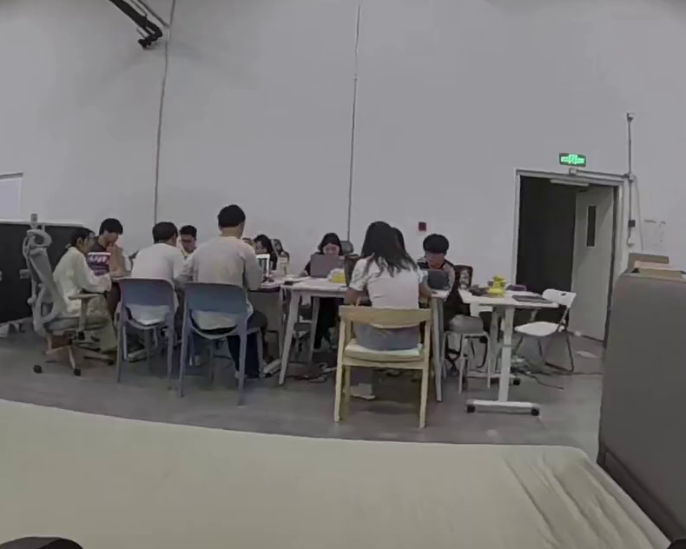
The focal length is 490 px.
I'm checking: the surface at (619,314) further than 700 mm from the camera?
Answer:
Yes
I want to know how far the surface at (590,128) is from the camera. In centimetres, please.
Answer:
Around 580.2 cm.
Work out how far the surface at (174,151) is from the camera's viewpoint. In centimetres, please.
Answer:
It's roughly 625.6 cm from the lens.
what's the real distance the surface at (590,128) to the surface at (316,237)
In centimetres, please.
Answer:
The distance is about 386.0 cm.
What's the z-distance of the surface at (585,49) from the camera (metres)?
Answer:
Depth: 5.743 m.
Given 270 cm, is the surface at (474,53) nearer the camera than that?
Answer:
No
